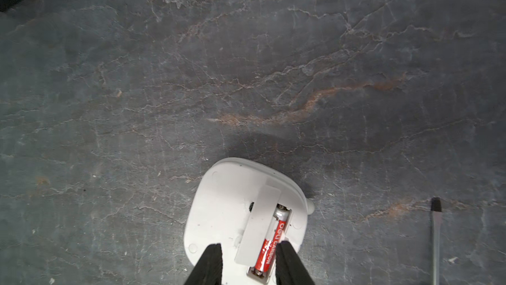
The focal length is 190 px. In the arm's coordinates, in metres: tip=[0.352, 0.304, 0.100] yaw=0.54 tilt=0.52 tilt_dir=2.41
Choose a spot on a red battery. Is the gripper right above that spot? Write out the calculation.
Red battery: at (274, 235)
Spot straight below the gripper: (259, 226)
Offset right in the picture: about 0.010 m
Offset up in the picture: about -0.006 m
Picture right, in the arm's axes = (cos(yaw), sin(yaw)) = (cos(0.54), sin(0.54)) = (0.858, 0.514)
Picture up, in the arm's axes = (-sin(yaw), cos(yaw)) = (-0.514, 0.858)
Move = offset right * picture right + offset up * picture up = 0.010 * (0.858, 0.514) + (-0.006) * (-0.514, 0.858) = (0.012, 0.000) m
New position = tip + move = (0.352, 0.304) + (0.012, 0.000) = (0.364, 0.304) m
Distance to move = sqrt(0.012^2 + 0.000^2) = 0.012 m
Lined up (within 0.02 m)? 0.012 < 0.02, so yes
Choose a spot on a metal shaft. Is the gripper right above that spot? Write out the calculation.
Metal shaft: at (436, 213)
Spot straight below the gripper: (259, 226)
Offset right in the picture: about 0.142 m
Offset up in the picture: about 0.005 m
Picture right, in the arm's axes = (cos(yaw), sin(yaw)) = (cos(0.54), sin(0.54)) = (0.858, 0.514)
Picture up, in the arm's axes = (-sin(yaw), cos(yaw)) = (-0.514, 0.858)
Move = offset right * picture right + offset up * picture up = 0.142 * (0.858, 0.514) + 0.005 * (-0.514, 0.858) = (0.119, 0.077) m
New position = tip + move = (0.352, 0.304) + (0.119, 0.077) = (0.471, 0.381) m
Distance to move = sqrt(0.119^2 + 0.077^2) = 0.142 m
Lined up (within 0.02 m)? 0.142 >= 0.02, so no
